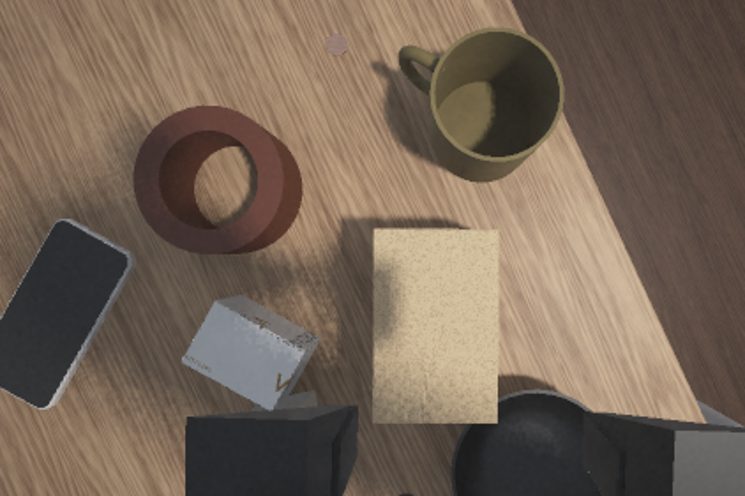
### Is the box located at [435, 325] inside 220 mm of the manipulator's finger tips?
yes

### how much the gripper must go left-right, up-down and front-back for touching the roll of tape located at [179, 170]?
In gripper coordinates, the offset from the fingertips to the roll of tape located at [179, 170] is 222 mm left, 120 mm up and 209 mm forward.

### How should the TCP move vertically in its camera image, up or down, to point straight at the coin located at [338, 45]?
To face the coin located at [338, 45] head-on, the arm should shift in its camera frame up.

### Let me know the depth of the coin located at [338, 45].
The coin located at [338, 45] is at a depth of 364 mm.

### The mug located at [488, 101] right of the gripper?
yes

